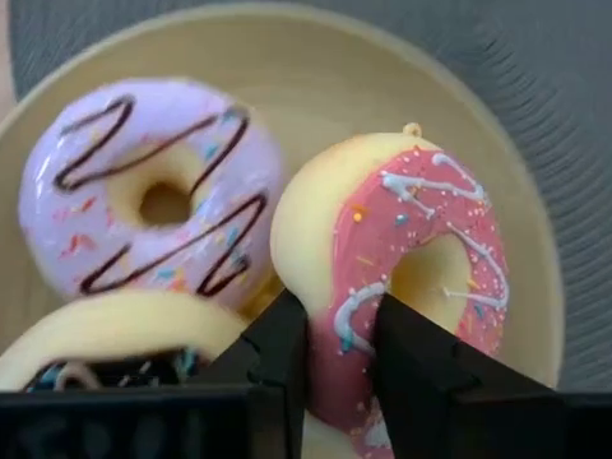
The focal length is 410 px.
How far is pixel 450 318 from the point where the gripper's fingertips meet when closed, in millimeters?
30

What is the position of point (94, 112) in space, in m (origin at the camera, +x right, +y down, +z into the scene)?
(-0.065, -0.036, 0.127)

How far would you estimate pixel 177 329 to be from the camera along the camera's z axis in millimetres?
99

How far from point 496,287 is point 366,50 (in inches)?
4.46

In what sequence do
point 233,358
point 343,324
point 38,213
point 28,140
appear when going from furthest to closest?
1. point 28,140
2. point 38,213
3. point 343,324
4. point 233,358

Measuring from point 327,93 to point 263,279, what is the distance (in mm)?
89

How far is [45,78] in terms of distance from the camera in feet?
0.525

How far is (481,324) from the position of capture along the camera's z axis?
113 mm

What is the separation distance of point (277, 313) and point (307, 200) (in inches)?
1.12

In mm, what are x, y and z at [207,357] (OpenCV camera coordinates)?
(-24, 31, 99)

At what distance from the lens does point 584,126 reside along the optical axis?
0.616 feet

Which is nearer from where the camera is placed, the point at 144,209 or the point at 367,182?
the point at 367,182

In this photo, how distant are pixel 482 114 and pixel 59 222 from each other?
0.552 feet

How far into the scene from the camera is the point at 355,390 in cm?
9.1

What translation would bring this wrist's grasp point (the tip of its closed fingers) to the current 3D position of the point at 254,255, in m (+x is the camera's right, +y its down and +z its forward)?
(-0.025, -0.012, 0.015)

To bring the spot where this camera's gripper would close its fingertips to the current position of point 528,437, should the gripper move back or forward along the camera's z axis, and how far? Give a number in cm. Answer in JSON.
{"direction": "back", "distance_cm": 6.2}

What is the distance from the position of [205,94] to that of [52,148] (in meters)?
0.049

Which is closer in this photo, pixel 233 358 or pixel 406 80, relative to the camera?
pixel 233 358

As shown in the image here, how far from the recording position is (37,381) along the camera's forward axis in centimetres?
9.6

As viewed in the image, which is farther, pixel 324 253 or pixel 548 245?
pixel 548 245

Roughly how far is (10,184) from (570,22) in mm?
253

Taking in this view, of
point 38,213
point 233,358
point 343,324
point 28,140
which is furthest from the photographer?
point 28,140

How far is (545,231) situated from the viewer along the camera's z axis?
0.577ft

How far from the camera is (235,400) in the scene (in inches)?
1.39

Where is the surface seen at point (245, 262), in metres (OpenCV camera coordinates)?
(-0.018, 0.010, 0.124)

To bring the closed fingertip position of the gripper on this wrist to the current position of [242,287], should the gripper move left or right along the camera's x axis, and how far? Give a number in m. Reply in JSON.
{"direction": "left", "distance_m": 0.029}

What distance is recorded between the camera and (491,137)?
179mm
